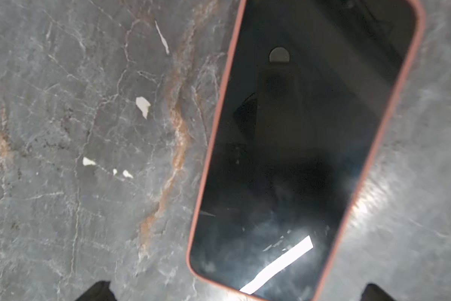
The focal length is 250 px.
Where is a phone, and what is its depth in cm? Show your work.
Location: (326, 33)
Opposite edges: (215, 115), (373, 154)
Size in the image = sqrt((373 - 215)^2 + (154 - 115)^2) = 163 px
True size: about 7.7 cm
Depth = focal length * true size / size in the image = 250 * 7.7 / 163 = 11.8 cm
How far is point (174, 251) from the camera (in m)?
0.154
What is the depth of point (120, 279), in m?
0.163
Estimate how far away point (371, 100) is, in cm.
11.3
